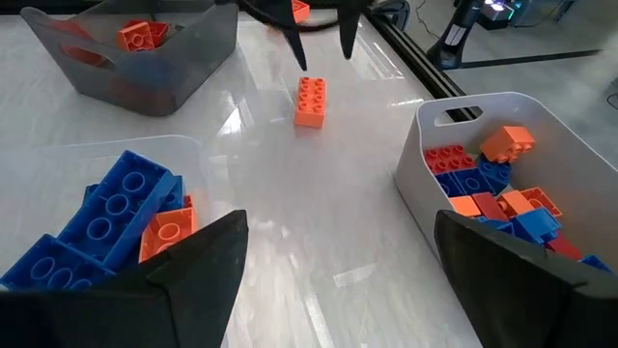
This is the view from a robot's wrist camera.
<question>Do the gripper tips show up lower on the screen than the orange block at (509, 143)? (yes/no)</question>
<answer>yes</answer>
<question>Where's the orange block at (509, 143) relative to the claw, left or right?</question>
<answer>right</answer>
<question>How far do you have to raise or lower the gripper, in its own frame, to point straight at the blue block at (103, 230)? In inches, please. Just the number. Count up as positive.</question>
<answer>-1.6</answer>
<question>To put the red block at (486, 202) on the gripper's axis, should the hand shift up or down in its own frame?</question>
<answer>down</answer>
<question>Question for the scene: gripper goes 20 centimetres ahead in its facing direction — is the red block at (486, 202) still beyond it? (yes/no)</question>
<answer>no</answer>
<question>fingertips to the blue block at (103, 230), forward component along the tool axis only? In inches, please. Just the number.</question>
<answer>2.6</answer>
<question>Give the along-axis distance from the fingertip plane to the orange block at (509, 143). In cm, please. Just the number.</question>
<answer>19.0</answer>
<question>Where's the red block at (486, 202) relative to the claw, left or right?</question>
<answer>right</answer>
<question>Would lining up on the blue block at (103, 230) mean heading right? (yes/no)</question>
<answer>no</answer>
